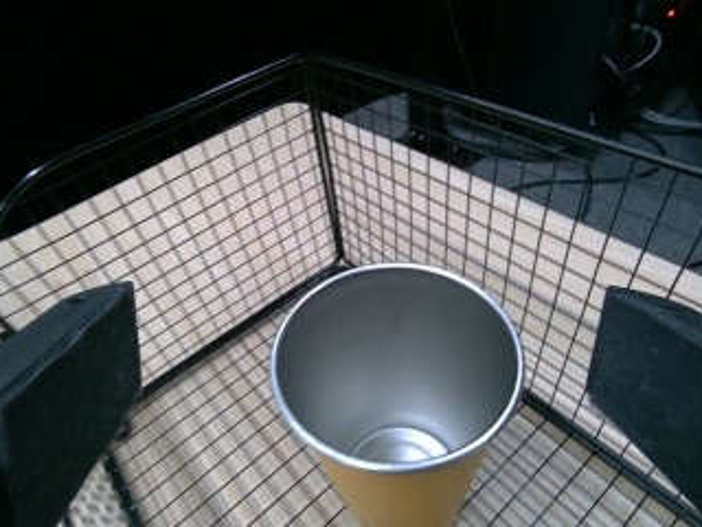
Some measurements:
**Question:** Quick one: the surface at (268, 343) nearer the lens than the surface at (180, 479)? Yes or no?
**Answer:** No

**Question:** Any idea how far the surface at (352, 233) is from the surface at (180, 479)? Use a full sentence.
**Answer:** The Euclidean distance from the surface at (352, 233) to the surface at (180, 479) measures 205 mm.

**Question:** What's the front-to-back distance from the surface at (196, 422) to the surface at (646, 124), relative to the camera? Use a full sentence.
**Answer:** The range offset of the surface at (646, 124) beyond the surface at (196, 422) is 1364 mm.

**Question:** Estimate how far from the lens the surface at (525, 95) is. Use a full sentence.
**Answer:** The estimated depth of the surface at (525, 95) from the camera is 1518 mm.

